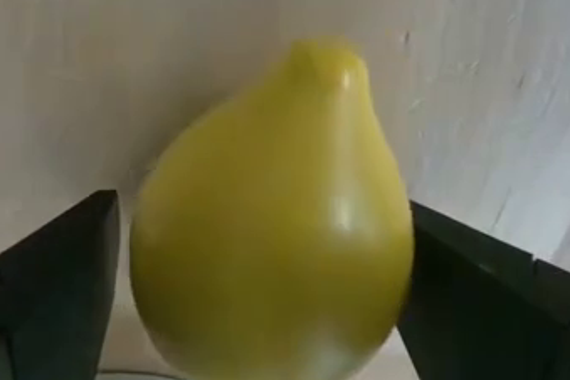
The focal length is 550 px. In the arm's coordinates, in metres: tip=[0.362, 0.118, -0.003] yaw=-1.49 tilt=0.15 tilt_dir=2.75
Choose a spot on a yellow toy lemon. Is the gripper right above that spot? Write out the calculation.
Yellow toy lemon: at (271, 239)
Going straight down, the gripper lands at: (262, 213)
Error right in the picture ≈ 0.000 m
Error up in the picture ≈ 0.017 m, ignoring height (the point only appears below the landing spot because of the viewpoint)
Picture right, in the arm's axes = (cos(yaw), sin(yaw)) = (cos(-1.49), sin(-1.49)) = (0.081, -0.997)
Picture up, in the arm's axes = (-sin(yaw), cos(yaw)) = (0.997, 0.081)
Move = error right × picture right + error up × picture up = 0.000 × (0.081, -0.997) + 0.017 × (0.997, 0.081) = (0.017, 0.001) m
Goal = tip + move = (0.362, 0.118) + (0.017, 0.001) = (0.379, 0.119) m
Distance to move = √(0.017² + 0.001²) = 0.017 m
Lined up (within 0.02 m)? 0.017 < 0.02, so yes
